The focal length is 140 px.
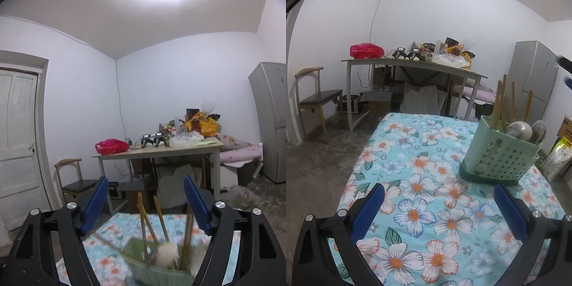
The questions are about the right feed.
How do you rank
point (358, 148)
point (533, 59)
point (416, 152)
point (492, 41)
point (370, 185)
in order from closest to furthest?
point (370, 185), point (416, 152), point (358, 148), point (533, 59), point (492, 41)

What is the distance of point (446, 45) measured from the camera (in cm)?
99.6

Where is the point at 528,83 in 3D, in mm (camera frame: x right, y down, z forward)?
(1383, -871, 1385)

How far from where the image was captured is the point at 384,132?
0.400 metres

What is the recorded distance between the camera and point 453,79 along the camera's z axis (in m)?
1.767

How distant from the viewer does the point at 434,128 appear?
0.436 metres

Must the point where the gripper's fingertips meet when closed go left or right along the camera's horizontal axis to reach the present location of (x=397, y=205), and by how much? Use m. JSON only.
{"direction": "left", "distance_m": 0.061}

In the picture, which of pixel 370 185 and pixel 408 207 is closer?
pixel 408 207

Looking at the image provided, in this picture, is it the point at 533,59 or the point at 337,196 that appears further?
the point at 533,59

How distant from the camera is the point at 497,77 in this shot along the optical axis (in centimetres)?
190.6

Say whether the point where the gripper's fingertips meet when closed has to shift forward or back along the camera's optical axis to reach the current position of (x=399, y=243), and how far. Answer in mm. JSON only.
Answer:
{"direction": "forward", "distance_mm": 22}

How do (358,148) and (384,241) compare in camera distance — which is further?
(358,148)

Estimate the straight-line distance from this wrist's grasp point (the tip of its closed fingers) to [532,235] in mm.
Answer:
98

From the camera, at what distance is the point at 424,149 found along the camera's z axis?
34.7 cm

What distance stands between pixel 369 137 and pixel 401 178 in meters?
1.085

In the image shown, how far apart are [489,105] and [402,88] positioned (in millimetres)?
1337

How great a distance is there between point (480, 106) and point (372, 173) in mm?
1945

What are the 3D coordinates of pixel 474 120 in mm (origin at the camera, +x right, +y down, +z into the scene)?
(522, -260, 1483)

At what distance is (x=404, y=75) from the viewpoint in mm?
1841

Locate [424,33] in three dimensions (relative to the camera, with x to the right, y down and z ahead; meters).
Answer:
(-0.098, -1.727, 1.607)

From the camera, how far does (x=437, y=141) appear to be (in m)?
0.380

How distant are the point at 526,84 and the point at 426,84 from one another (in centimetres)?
143.8

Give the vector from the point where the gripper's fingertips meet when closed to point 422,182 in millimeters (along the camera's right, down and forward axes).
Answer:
(-20, 35, 119)

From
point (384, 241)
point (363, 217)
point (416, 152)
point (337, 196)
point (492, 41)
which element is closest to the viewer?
point (363, 217)

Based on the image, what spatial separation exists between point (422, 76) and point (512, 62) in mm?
1553

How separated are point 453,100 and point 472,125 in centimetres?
136.0

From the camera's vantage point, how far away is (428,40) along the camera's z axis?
167.6 centimetres
